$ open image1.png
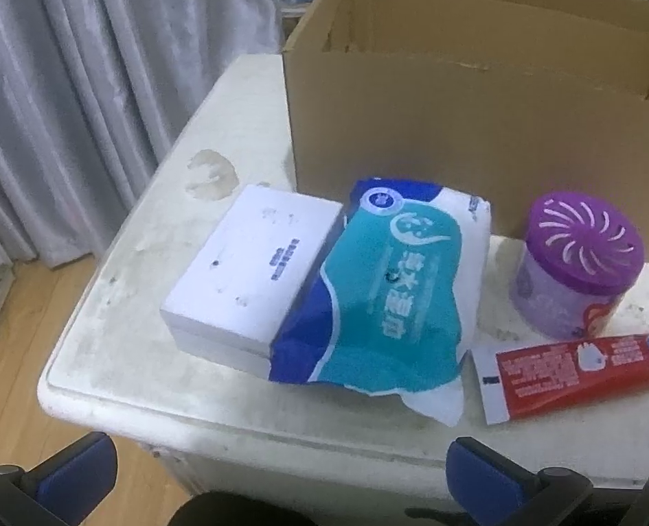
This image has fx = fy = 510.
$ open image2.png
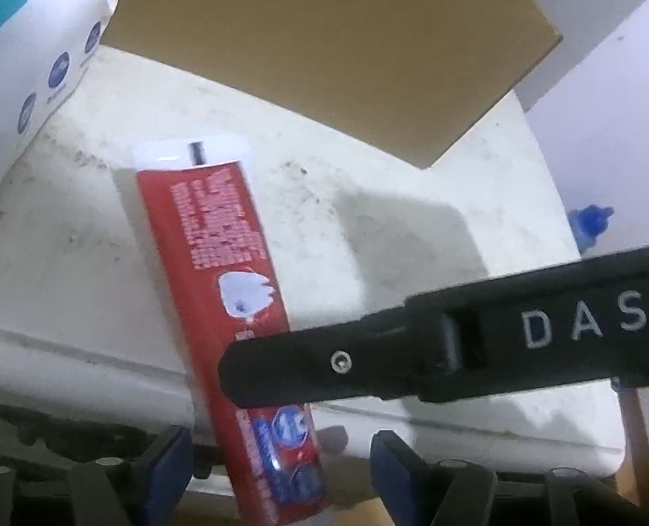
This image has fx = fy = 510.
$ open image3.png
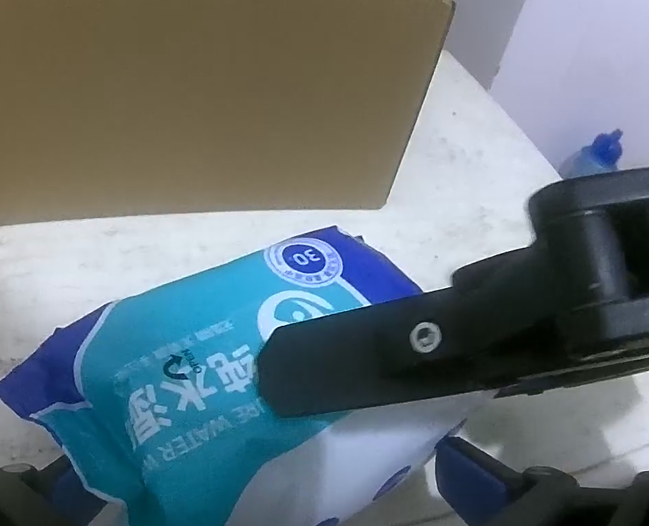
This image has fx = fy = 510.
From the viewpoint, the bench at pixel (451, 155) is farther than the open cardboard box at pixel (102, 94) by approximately 13.0 cm.
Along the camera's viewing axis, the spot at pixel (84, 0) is 14.0 cm out.
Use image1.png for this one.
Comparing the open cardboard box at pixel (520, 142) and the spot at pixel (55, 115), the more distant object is the spot at pixel (55, 115).
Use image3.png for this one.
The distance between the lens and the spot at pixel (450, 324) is 8.0 cm.
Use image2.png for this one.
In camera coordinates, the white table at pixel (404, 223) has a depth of 27.0 cm.
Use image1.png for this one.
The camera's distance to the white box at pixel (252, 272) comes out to 28.2 cm.
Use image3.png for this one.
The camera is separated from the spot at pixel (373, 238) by 23.3 cm.
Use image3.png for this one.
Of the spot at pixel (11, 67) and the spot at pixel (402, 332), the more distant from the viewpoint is the spot at pixel (11, 67).
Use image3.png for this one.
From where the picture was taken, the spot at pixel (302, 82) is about 18.9 cm away.
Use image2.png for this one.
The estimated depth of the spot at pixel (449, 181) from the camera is 31.8 cm.
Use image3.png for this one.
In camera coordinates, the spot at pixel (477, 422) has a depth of 17.9 cm.
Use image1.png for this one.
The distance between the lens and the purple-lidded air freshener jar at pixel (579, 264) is 24.8 cm.
